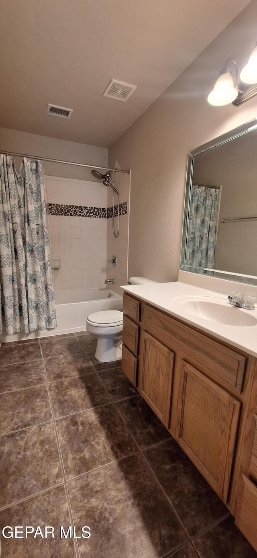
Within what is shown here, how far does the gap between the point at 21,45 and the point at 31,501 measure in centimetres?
259

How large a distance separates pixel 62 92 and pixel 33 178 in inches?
31.2

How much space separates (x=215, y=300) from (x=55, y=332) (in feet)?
6.33

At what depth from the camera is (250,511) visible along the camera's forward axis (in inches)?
27.7

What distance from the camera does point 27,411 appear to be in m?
1.45

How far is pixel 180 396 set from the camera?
3.35 feet

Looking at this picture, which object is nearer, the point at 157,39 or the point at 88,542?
the point at 88,542

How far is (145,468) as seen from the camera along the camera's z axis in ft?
3.64

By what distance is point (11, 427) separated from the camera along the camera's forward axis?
132 centimetres

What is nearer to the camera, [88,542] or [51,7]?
[88,542]

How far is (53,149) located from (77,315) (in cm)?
217

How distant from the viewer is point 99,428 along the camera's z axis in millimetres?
1331

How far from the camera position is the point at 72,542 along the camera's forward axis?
0.83 meters

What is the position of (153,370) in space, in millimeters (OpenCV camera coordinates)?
(139, 511, 1250)

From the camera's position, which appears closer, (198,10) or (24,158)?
(198,10)

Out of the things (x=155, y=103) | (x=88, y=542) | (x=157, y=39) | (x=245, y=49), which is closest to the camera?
(x=88, y=542)

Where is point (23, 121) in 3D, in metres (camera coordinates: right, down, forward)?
(-1.16, -1.74, 2.45)

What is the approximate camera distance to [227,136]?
51.6 inches

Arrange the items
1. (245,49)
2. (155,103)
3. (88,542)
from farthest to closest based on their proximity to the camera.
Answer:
(155,103) → (245,49) → (88,542)

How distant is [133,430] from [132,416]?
10 centimetres

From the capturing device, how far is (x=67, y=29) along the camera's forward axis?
137cm

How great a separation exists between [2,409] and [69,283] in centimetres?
192

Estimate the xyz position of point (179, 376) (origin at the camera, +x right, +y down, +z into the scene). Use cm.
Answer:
(24, 45, 103)
